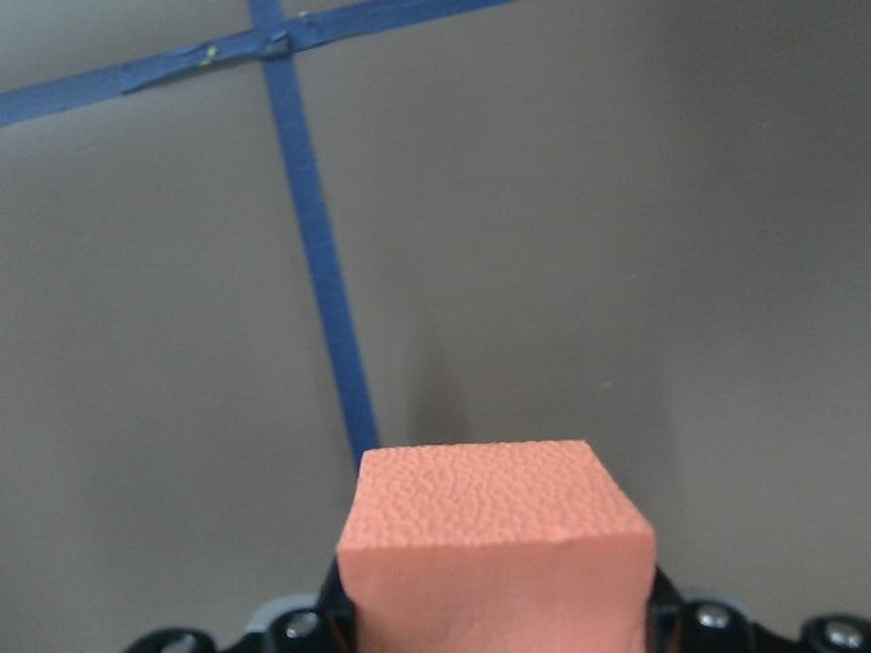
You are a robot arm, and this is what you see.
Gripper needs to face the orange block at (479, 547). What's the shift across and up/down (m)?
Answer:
0.004 meters left, 0.022 meters up
